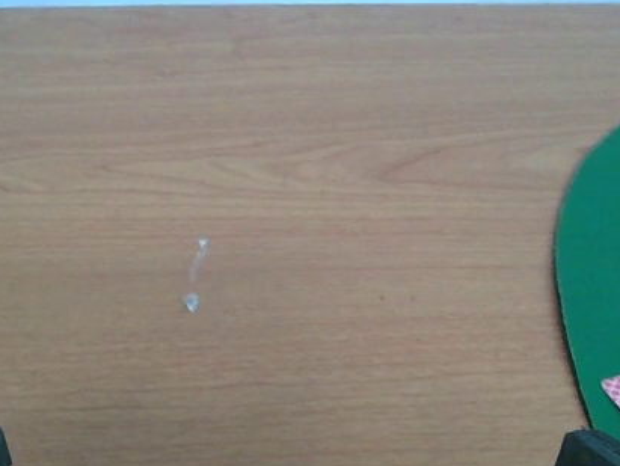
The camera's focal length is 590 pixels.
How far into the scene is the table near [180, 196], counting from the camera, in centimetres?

The camera is 27.4 cm from the table near [180, 196].

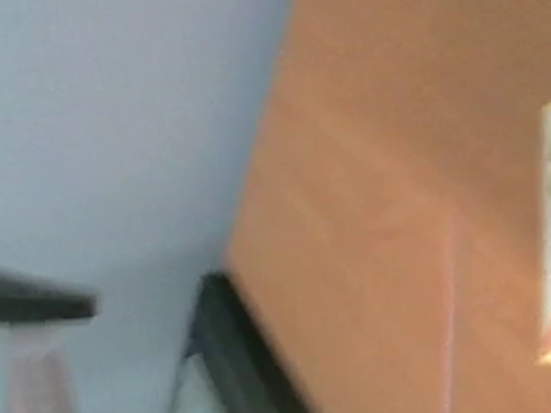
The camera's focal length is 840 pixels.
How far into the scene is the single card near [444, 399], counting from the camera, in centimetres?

The camera is 35.6 cm from the single card near [444, 399].

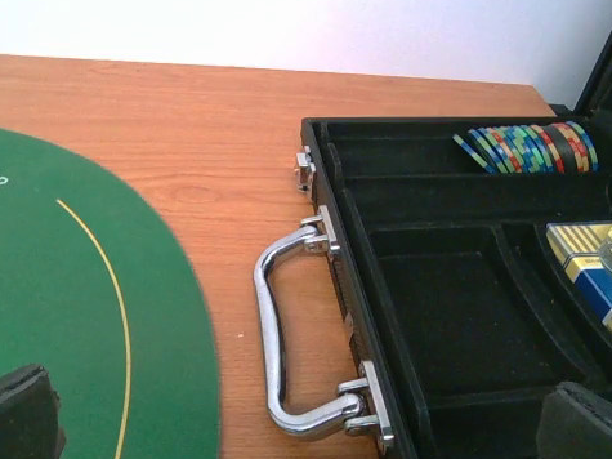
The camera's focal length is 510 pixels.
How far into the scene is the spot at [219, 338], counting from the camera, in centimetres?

The camera is 22.9 cm from the spot at [219, 338].

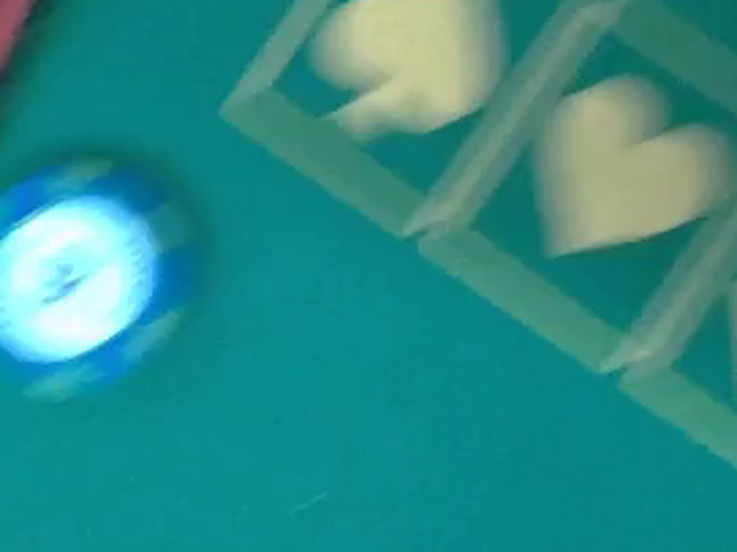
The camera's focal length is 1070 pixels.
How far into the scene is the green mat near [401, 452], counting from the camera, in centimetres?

The camera is 20.0 cm from the green mat near [401, 452].

